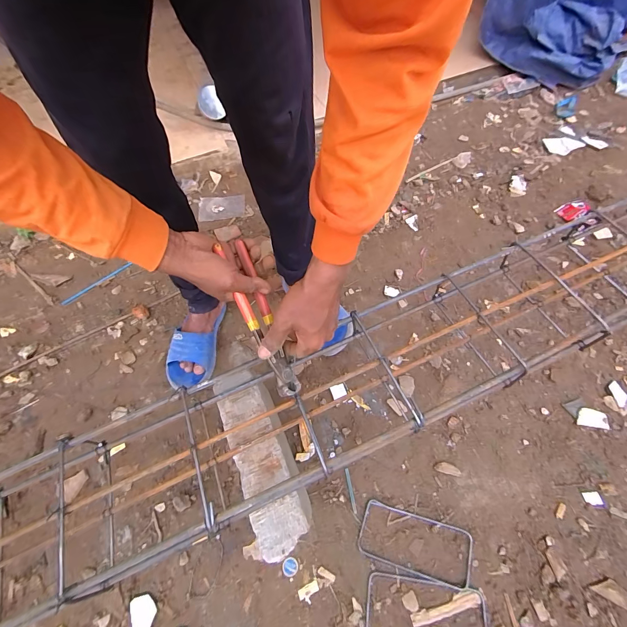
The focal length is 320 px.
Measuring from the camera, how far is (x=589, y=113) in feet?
3.629

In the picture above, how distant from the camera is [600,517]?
58.2 centimetres

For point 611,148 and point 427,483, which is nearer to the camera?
point 427,483

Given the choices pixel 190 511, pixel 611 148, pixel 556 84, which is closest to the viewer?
pixel 190 511

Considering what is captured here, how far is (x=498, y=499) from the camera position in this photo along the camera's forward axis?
23.93 inches

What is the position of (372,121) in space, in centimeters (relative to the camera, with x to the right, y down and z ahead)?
(4.8, -15.8, 25.9)

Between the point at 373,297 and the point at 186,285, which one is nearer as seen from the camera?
the point at 186,285

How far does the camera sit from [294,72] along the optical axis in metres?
0.435

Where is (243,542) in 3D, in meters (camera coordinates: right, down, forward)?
(-0.134, 0.435, 0.599)

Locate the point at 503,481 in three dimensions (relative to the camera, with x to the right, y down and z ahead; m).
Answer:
(0.371, 0.328, 0.617)

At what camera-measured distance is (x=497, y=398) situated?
703mm

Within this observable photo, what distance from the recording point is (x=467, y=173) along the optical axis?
1031 mm

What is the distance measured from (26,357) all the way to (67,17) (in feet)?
2.610

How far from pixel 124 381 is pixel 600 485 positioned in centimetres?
103.9

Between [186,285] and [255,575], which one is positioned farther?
[186,285]

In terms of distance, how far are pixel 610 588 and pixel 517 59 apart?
5.249 feet

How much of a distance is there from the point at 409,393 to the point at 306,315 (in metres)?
0.445

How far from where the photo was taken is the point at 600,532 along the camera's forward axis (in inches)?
22.47

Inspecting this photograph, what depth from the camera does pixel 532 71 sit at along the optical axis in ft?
3.948

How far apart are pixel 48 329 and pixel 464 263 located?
1151 millimetres

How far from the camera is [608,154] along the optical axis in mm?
1019

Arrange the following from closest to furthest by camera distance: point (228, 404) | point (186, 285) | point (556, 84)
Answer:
point (228, 404) → point (186, 285) → point (556, 84)

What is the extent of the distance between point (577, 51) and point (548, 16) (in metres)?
0.161
